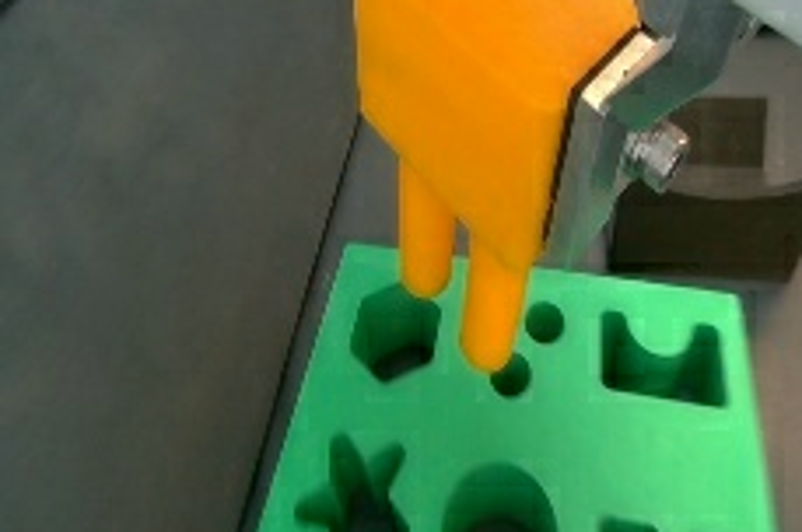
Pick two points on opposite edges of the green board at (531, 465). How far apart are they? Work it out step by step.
True size ≈ 23.1 cm
Edges: (278, 465), (761, 465)
Apparent size = 761 - 278 = 483 px
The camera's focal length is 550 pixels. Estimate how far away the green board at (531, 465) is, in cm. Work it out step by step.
Depth = focal length * true size / apparent size = 550 * 23.1 / 483 = 26.3 cm
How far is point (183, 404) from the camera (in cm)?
30.1
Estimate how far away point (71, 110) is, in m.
0.30
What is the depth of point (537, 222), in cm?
12.4
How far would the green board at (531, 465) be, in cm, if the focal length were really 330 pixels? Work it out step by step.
Depth = focal length * true size / apparent size = 330 * 23.1 / 483 = 15.8 cm
